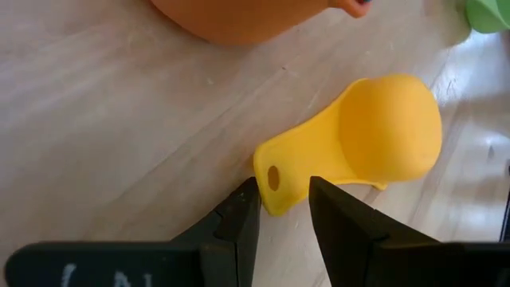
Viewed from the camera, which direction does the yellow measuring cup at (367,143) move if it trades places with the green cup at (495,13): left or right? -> Right
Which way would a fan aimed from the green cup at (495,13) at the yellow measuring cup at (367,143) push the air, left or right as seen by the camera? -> Left
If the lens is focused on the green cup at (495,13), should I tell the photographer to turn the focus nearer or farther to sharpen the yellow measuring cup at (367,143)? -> Nearer
